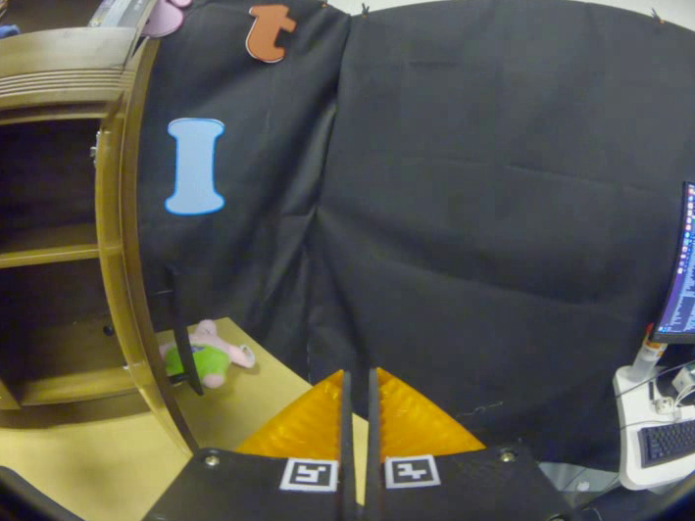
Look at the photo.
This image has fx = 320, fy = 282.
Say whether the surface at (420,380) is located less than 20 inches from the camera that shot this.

Nope.

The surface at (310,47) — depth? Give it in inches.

I'd estimate 34.0 inches.

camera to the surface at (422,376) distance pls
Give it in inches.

Roughly 36.1 inches from the viewpoint.

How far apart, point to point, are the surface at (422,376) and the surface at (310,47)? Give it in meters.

Somewhere around 1.336 meters.

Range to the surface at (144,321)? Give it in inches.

Somewhere near 6.8 inches.

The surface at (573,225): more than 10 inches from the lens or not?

Yep.

